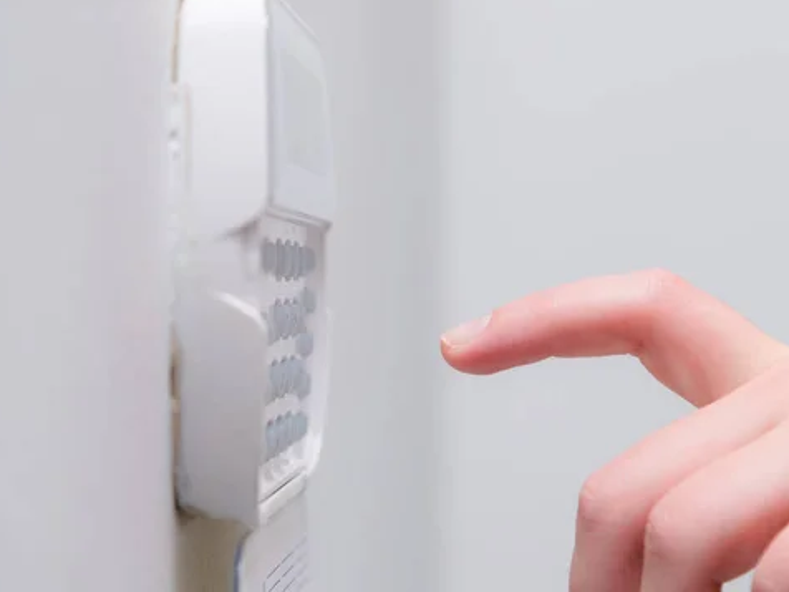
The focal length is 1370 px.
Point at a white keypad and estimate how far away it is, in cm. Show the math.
Position in the image: (289, 340)
Edges: (285, 483), (292, 224)
Size in pixels = √((292 - 285)² + (483 - 224)²) = 259 px
Actual size ≈ 7.1 cm
Distance = focal length × actual size / size in pixels = 1370 × 7.1 / 259 = 37.6 cm
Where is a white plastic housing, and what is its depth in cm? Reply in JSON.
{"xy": [251, 249], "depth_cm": 33.8}
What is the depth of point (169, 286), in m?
0.345
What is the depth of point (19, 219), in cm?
27.8
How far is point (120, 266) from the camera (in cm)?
32.1
